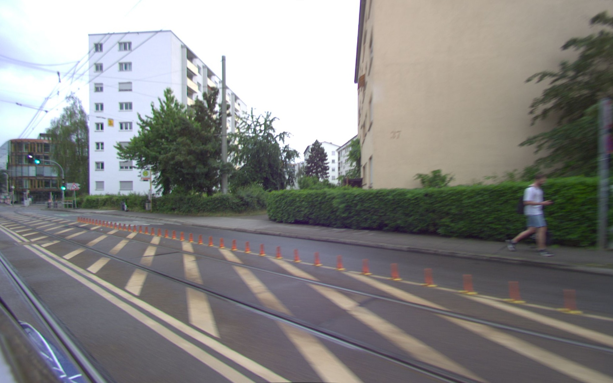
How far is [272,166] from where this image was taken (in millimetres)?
32781

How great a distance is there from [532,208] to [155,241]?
10.8 m

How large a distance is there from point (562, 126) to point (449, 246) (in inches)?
308

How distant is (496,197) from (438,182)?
2.82 meters

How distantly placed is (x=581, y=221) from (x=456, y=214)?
2.96 meters

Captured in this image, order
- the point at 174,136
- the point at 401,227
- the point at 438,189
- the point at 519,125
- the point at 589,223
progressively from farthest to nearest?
1. the point at 174,136
2. the point at 519,125
3. the point at 401,227
4. the point at 438,189
5. the point at 589,223

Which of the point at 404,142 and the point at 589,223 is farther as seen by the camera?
the point at 404,142

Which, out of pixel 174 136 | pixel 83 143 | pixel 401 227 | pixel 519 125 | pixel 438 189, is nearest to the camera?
pixel 438 189

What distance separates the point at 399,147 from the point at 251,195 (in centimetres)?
1387

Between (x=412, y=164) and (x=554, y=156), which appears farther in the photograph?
(x=412, y=164)

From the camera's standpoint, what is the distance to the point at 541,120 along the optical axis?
12.3 m

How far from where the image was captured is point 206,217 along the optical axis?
69.9 ft

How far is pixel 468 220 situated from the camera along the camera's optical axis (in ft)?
32.0

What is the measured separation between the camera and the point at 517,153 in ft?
40.6

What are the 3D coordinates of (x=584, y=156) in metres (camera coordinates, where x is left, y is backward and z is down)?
(-8.70, -9.82, -1.01)

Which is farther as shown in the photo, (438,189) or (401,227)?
(401,227)

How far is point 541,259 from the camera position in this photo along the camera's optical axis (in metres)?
7.04

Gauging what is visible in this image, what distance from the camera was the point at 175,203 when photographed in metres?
24.3

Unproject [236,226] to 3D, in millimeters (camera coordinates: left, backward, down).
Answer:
(3198, -15488, 1705)

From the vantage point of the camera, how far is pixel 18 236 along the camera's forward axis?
12395 mm

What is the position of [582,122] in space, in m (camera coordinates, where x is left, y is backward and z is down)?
(-8.89, -10.09, -2.11)

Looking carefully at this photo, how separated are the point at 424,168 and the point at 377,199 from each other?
8.48ft

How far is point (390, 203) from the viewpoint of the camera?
37.8 feet
